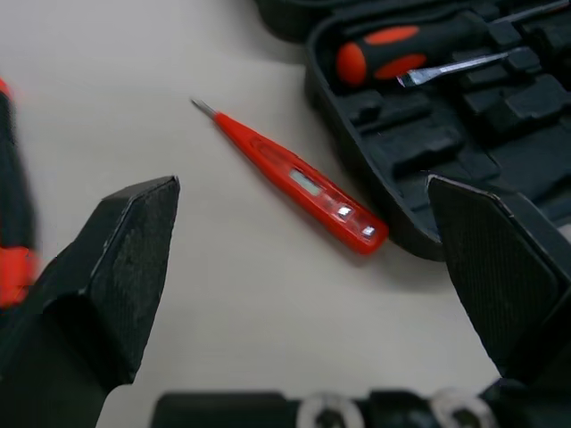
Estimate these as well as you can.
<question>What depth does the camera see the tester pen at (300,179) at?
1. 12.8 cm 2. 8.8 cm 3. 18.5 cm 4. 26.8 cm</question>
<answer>3. 18.5 cm</answer>
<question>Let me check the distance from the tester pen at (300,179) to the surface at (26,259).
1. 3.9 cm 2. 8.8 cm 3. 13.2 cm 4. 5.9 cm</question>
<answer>3. 13.2 cm</answer>
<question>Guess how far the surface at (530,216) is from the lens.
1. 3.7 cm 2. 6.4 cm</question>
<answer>2. 6.4 cm</answer>
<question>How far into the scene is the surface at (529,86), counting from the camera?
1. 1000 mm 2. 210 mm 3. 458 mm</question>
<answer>2. 210 mm</answer>
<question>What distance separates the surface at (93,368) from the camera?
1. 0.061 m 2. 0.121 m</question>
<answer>1. 0.061 m</answer>
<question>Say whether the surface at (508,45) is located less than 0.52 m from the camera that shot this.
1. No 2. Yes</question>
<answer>2. Yes</answer>
